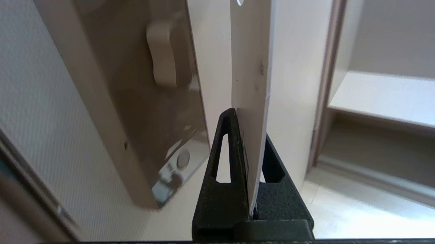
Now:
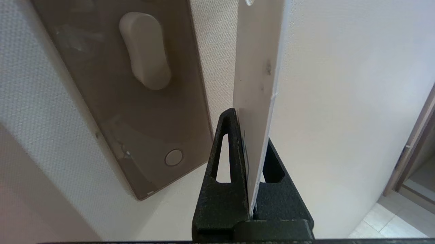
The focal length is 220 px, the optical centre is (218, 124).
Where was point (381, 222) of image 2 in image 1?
[311, 195]
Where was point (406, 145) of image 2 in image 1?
[314, 127]
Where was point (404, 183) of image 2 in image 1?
[318, 158]
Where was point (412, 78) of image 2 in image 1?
[309, 73]
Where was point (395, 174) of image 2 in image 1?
[312, 153]
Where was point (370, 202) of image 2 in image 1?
[301, 180]
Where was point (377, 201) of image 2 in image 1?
[304, 179]
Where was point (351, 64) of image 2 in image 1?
[273, 65]
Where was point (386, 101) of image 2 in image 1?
[298, 92]
